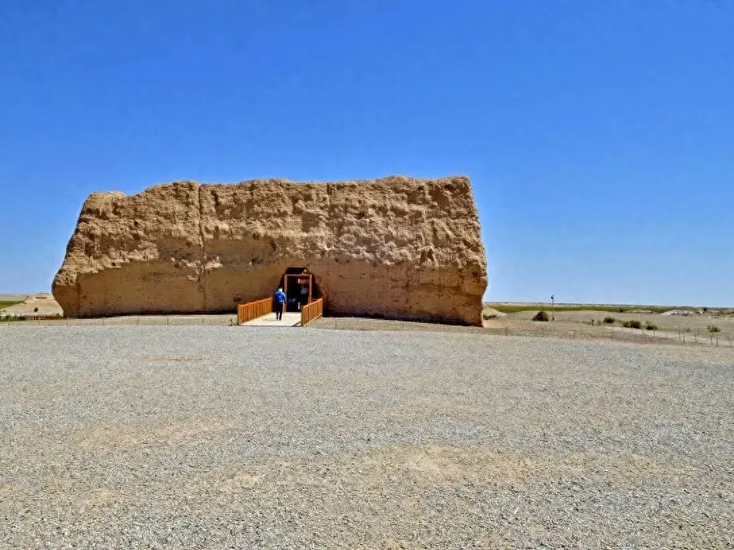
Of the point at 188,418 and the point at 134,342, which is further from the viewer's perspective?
the point at 134,342

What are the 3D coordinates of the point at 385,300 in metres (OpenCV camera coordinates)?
(0.76, 1.05, 25.02)

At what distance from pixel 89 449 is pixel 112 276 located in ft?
68.6

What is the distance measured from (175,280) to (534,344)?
15.5 meters

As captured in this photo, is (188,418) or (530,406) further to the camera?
(530,406)

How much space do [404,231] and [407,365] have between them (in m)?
14.3

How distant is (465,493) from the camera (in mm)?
5070

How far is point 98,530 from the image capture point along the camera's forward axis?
4194 millimetres

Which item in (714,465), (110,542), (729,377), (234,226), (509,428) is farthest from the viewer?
(234,226)

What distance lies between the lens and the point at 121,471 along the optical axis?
5.35 meters

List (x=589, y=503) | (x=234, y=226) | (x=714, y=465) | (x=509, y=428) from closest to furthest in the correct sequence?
(x=589, y=503) < (x=714, y=465) < (x=509, y=428) < (x=234, y=226)

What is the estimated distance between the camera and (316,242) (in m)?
25.6

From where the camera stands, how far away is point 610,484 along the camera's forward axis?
17.8 feet

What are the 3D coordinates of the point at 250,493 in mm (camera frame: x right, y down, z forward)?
(-952, 1789, 4899)

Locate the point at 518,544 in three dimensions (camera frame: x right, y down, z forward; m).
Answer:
(1.04, 1.86, 4.19)

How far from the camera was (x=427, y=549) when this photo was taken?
4.09m

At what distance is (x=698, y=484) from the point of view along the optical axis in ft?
18.1

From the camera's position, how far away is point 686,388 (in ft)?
34.3

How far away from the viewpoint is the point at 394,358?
12484mm

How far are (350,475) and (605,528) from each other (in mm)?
2104

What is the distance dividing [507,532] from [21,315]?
3165 cm

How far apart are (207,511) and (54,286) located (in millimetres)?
23671

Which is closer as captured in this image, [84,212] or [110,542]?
[110,542]
